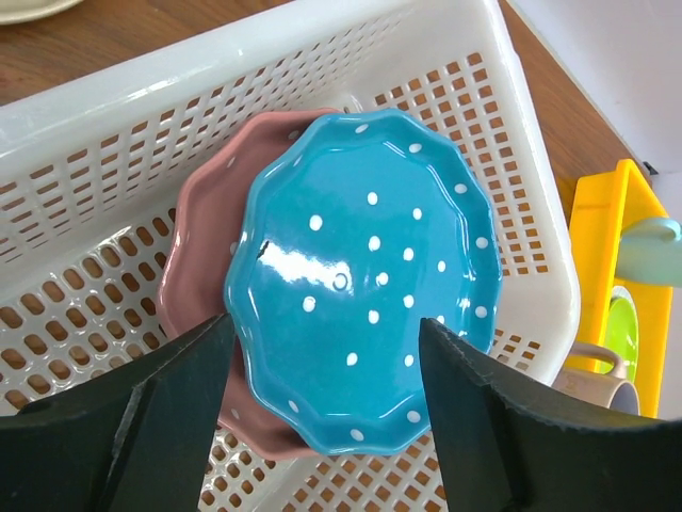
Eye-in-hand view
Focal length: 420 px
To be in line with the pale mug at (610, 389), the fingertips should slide 221 millimetres to the right.
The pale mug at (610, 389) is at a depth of 332 millimetres.
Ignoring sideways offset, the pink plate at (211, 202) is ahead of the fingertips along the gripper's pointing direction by 73 millimetres.
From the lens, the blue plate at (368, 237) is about 245 millimetres away.
